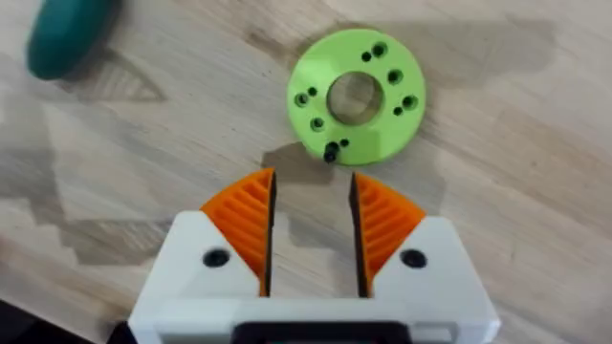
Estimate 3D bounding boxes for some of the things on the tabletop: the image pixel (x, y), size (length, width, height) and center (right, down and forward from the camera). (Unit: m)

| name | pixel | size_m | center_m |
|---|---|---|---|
| green plastic disc | [376, 53] | [0.088, 0.086, 0.020] | [0.033, -0.050, 0.236] |

